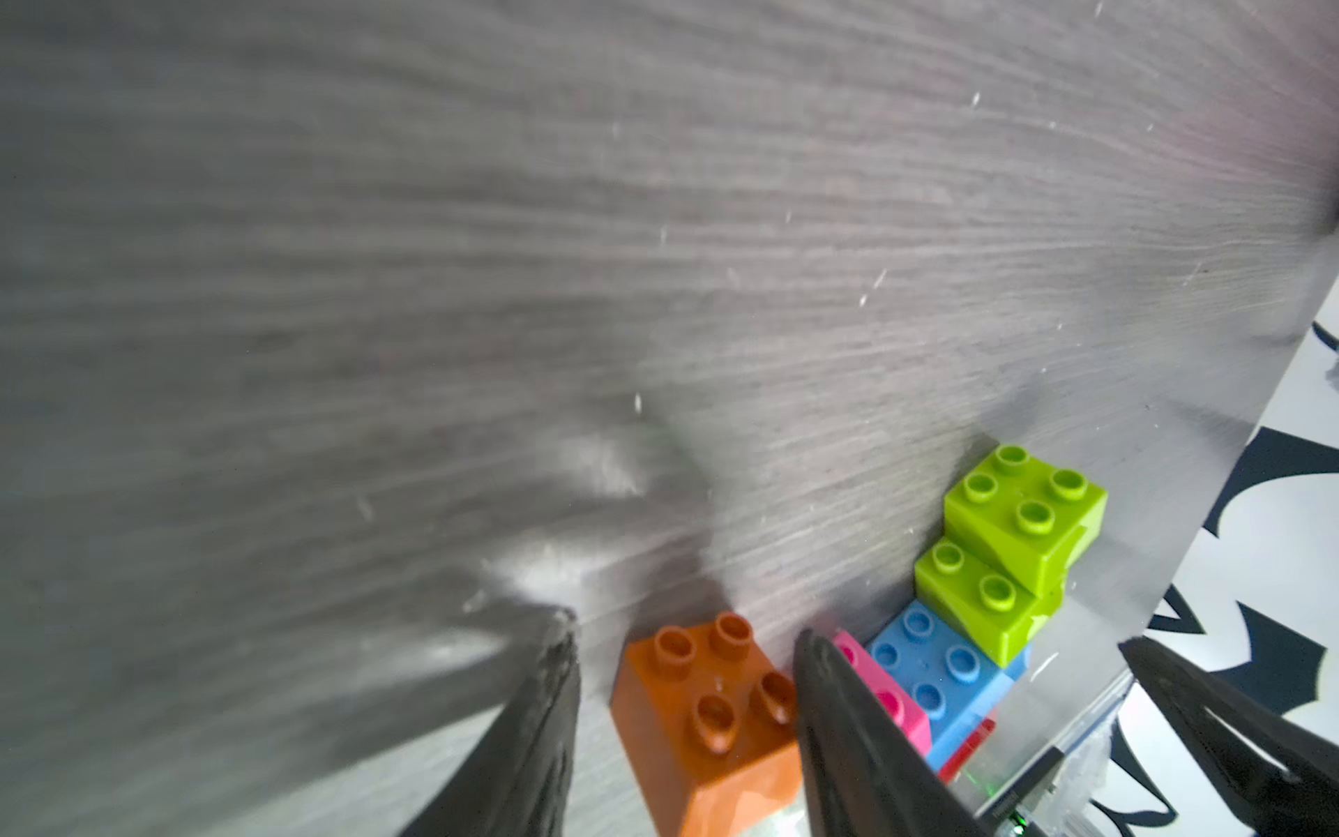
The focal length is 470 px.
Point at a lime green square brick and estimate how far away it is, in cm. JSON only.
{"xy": [1025, 510], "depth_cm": 13.8}
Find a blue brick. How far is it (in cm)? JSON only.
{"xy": [923, 652], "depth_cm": 15.4}
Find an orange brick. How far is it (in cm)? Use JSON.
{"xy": [704, 702], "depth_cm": 8.9}
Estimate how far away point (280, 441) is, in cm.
5.8
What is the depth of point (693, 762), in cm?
8.3
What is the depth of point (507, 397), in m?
0.070
